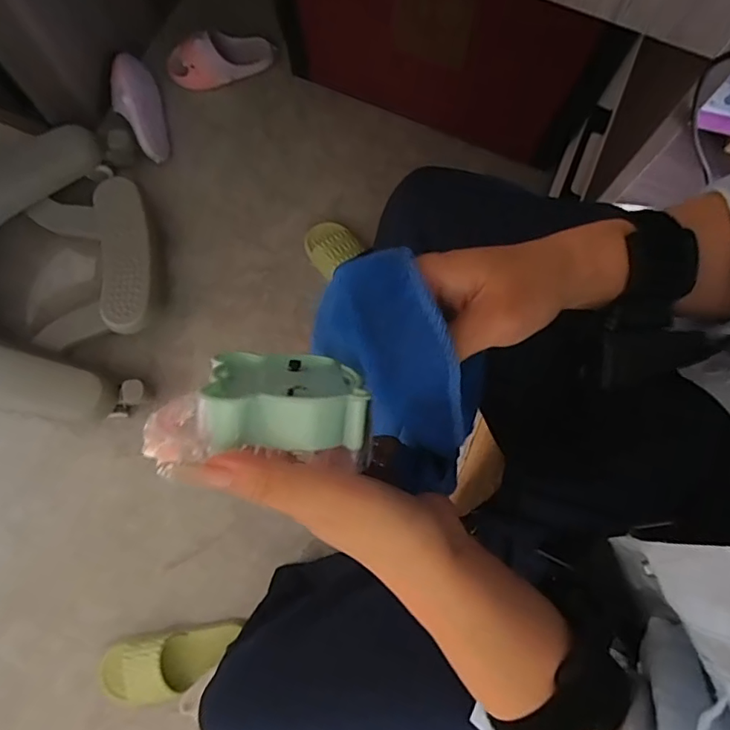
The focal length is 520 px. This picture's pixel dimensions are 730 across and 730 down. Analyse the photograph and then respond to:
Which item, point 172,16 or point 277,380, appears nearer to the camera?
point 277,380

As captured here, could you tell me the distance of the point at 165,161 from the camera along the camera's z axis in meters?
1.08

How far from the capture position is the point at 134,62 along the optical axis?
1.06 metres

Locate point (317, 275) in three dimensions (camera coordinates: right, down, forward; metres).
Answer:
(-0.094, -0.179, 1.036)

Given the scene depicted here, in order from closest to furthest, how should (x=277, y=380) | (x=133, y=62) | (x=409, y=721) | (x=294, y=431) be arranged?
(x=294, y=431), (x=277, y=380), (x=409, y=721), (x=133, y=62)

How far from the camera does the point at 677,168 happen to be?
2.047 feet

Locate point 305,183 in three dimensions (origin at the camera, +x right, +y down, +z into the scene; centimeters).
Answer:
(-12.7, -38.3, 109.8)

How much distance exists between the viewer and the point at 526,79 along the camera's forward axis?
813mm

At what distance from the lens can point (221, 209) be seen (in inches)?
43.52

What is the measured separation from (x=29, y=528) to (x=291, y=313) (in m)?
0.62

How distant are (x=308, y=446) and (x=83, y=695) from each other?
94.4cm

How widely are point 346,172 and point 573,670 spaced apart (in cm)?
104.3

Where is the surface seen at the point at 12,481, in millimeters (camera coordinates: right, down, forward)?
(-651, 215, 957)

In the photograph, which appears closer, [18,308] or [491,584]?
[491,584]

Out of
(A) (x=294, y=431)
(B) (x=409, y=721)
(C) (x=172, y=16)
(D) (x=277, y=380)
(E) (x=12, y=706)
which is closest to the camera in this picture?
(A) (x=294, y=431)

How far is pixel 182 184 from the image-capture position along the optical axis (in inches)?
43.11

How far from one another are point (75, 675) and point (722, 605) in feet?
3.39

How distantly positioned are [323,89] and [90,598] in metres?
1.11

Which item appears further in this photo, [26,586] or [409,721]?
[26,586]

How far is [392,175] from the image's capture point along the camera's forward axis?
111.4 cm

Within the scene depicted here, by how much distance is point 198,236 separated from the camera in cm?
108.9

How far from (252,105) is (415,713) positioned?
114.8 centimetres

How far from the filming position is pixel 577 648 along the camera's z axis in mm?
238
